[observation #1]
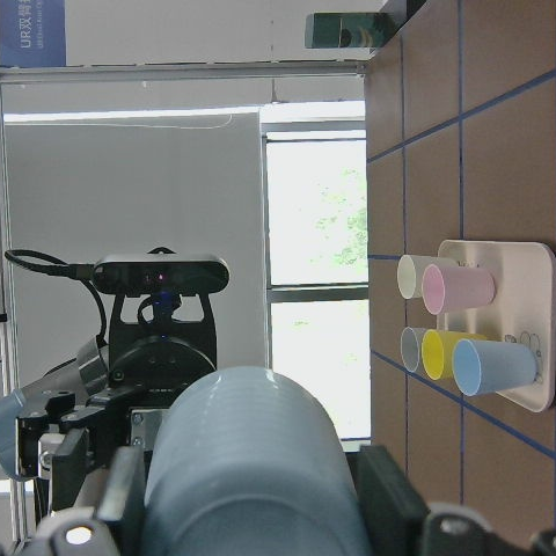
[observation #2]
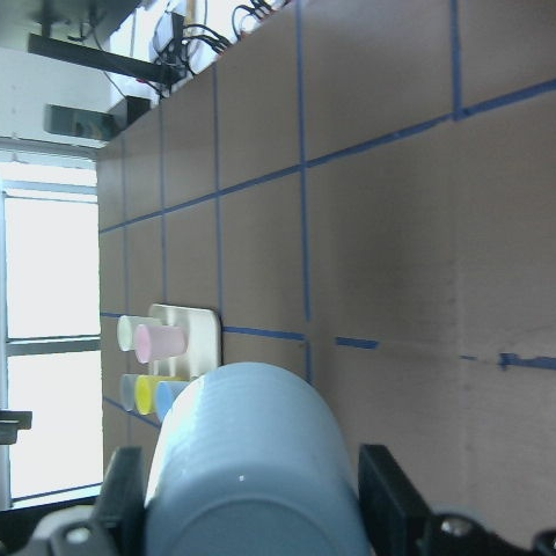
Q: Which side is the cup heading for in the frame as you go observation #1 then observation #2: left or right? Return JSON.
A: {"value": "left"}
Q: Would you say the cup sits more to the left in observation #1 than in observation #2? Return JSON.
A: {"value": "no"}
